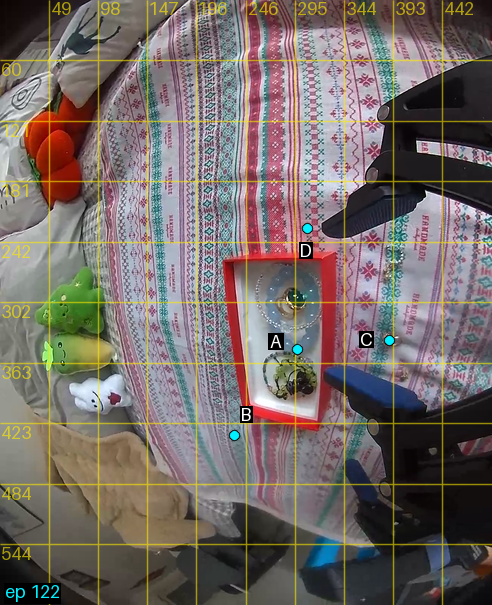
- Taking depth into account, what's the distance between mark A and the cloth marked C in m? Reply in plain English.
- That's roughly 0.092 meters.
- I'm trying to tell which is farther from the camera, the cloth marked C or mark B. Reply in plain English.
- It's mark B.
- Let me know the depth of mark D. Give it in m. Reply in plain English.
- Its depth is about 0.216 meters.
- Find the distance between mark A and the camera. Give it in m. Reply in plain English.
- The camera is 0.219 meters from mark A.
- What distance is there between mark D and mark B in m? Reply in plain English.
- Around 0.329 meters, point to point.
